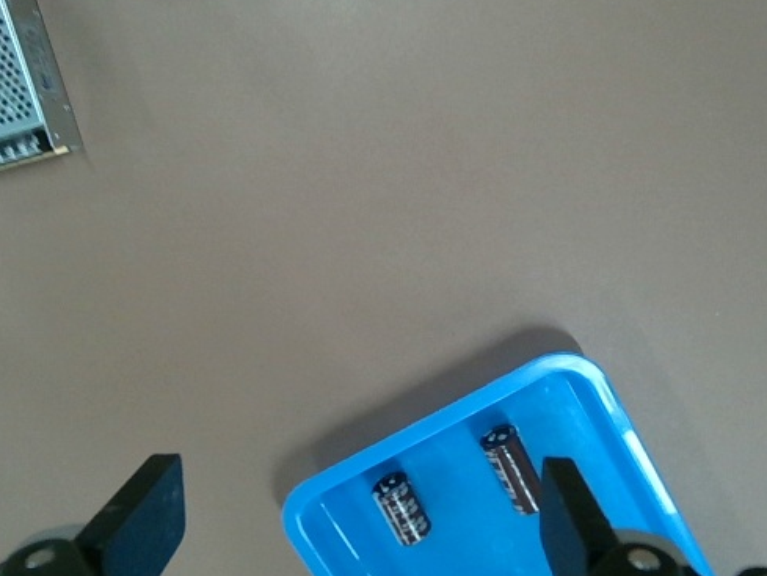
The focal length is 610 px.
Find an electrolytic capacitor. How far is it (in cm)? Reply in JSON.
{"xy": [397, 499], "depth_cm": 44.8}
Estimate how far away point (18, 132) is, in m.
0.400
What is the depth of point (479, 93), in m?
0.424
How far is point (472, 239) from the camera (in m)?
0.443
